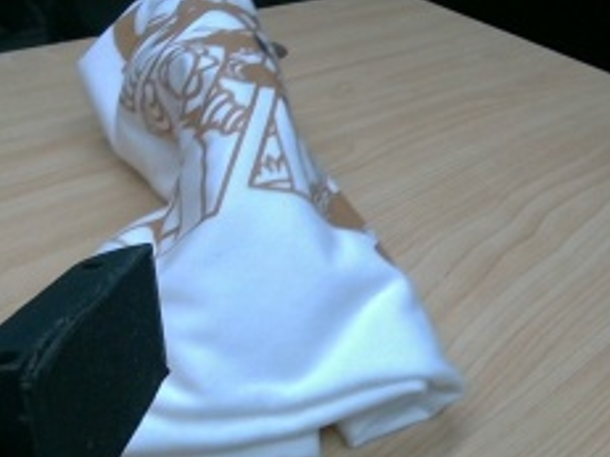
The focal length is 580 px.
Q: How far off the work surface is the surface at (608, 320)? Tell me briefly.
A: Its height is 0.0cm.
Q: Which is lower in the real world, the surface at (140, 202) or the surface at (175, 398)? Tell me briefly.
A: The surface at (140, 202) is lower.
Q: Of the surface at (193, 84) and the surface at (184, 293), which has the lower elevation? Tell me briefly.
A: It's the surface at (184, 293).
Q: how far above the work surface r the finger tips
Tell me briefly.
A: The drop is 10.2cm.
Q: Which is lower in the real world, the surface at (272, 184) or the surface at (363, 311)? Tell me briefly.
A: It's the surface at (363, 311).
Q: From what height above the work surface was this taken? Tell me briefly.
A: It's 18.2cm up.
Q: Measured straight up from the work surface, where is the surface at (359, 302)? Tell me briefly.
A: Its height is 4.0cm.
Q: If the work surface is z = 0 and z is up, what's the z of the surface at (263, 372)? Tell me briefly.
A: It's 3.2cm up.
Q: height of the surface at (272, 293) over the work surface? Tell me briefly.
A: Its height is 4.8cm.
